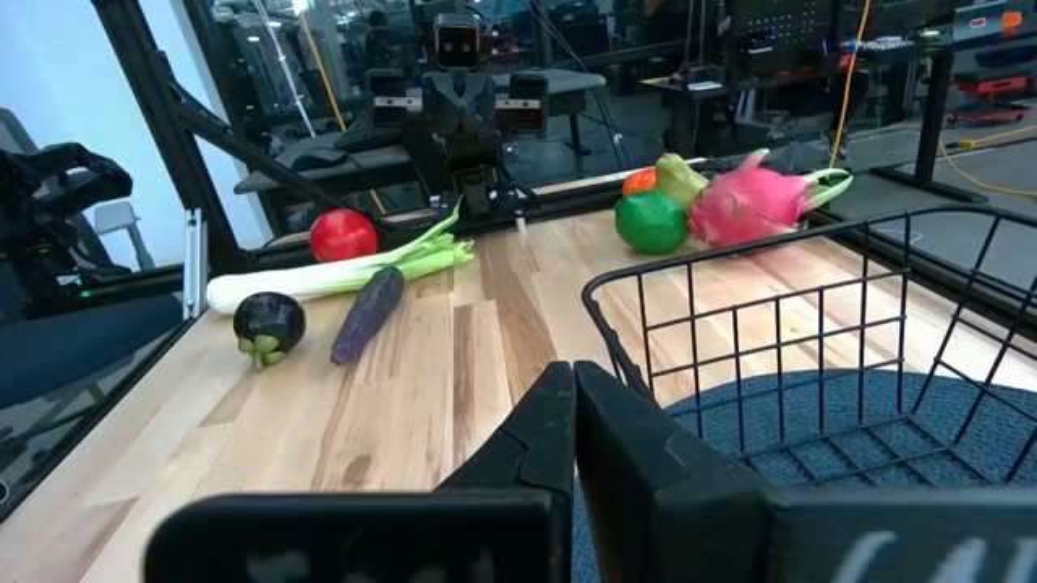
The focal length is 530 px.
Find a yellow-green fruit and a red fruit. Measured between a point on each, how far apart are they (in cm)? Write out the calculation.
Yellow-green fruit: pixel (682, 183), depth ≈ 59.9 cm
Red fruit: pixel (344, 240), depth ≈ 65.5 cm
Offset in the image plane ≈ 41.2 cm
Depth offset = 65.5 - 59.9 = 5.6 cm
Distance = √(offset in the image plane² + depth offset²) = √(41.2² + 5.6²) = 41.6 cm
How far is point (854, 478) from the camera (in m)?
0.286
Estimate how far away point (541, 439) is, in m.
0.070
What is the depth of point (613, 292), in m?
0.521
